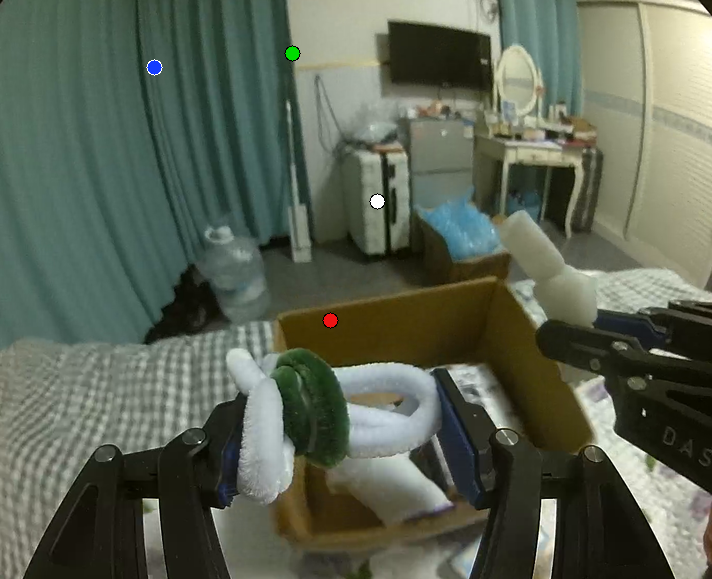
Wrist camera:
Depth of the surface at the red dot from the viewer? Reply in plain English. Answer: About 0.9 feet.
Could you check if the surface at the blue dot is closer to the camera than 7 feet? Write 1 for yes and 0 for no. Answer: 1
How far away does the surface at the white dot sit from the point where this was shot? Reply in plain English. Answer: Around 5.1 feet.
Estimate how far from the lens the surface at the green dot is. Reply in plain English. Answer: Roughly 4.6 feet.
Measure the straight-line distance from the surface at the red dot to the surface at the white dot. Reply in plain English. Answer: Looks like 4.5 feet.
